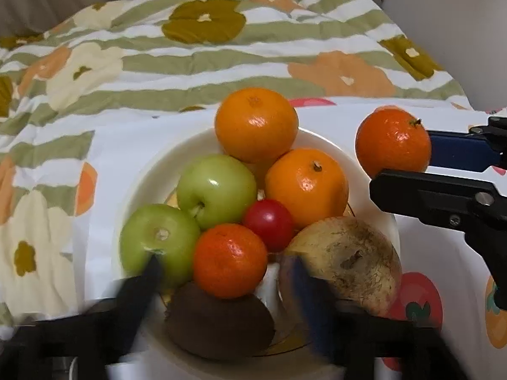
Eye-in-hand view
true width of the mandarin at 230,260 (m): 0.039
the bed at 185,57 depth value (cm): 61.9
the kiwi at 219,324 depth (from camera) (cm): 13.0
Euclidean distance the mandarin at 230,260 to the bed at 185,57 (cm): 63.2
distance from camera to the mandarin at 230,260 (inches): 4.9
